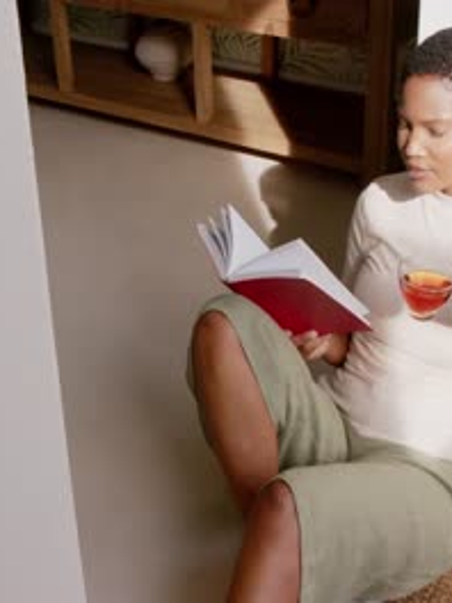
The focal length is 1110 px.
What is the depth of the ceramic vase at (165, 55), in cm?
367.0
